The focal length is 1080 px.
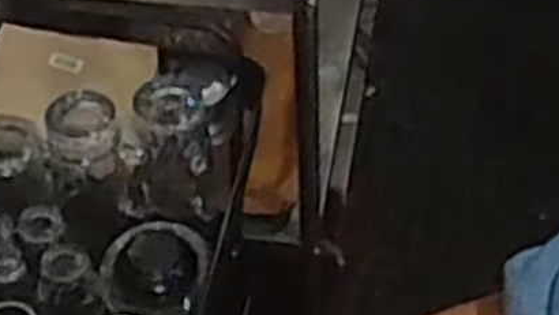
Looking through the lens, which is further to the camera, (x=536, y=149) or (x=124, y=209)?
(x=536, y=149)

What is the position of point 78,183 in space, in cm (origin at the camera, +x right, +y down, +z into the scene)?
(-18.6, 2.4, 99.2)

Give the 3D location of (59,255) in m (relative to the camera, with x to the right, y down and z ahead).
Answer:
(-0.190, 0.085, 0.922)

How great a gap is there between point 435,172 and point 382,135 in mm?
141

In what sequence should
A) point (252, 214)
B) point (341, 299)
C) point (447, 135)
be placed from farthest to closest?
point (447, 135)
point (341, 299)
point (252, 214)

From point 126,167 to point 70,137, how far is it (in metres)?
0.070

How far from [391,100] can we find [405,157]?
10.9 cm

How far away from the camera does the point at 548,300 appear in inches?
15.62

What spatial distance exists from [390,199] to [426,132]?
0.461 ft

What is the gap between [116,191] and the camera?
3.252 ft

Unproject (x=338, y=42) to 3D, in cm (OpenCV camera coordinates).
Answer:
(10.5, -20.3, 191.2)

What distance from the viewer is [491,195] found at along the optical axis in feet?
6.879

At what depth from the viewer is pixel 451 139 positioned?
6.718 ft

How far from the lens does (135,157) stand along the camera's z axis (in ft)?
3.126

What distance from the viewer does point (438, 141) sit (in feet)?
6.666

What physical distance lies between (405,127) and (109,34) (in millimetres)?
1016

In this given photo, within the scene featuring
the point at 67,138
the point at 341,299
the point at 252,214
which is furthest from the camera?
the point at 341,299

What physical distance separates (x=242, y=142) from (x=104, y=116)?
0.556ft

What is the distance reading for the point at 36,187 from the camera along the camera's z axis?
0.989 metres

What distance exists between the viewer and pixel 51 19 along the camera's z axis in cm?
106.5

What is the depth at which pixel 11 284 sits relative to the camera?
90.3cm

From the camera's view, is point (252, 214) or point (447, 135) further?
point (447, 135)

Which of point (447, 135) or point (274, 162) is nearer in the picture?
point (274, 162)
